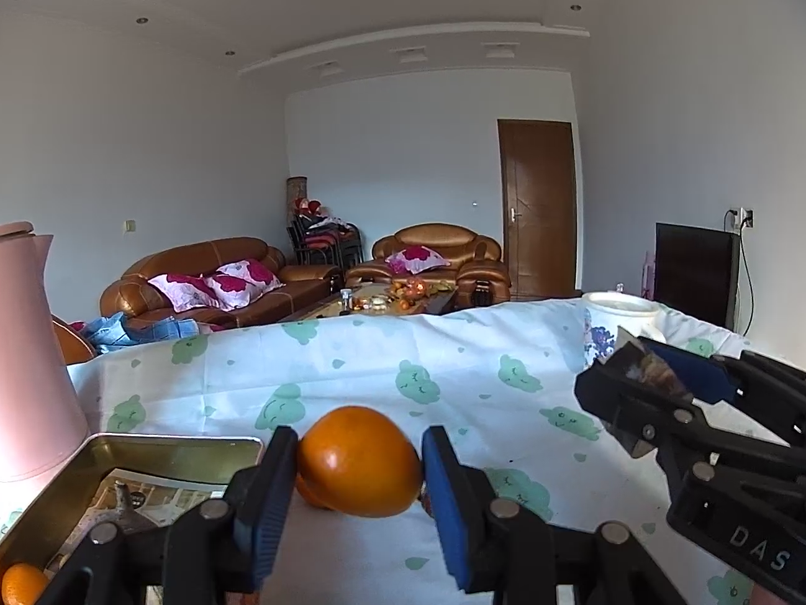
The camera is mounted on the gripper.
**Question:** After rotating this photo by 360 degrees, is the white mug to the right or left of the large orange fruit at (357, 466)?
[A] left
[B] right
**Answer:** B

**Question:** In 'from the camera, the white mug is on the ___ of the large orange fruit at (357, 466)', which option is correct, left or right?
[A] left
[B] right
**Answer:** B

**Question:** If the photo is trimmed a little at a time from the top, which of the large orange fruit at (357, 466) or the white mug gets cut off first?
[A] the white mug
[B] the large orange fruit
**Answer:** A

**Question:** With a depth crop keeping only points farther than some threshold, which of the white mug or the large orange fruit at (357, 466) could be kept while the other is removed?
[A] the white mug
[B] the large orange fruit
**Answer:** A

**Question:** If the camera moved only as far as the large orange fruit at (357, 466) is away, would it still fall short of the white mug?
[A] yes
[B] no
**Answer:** A

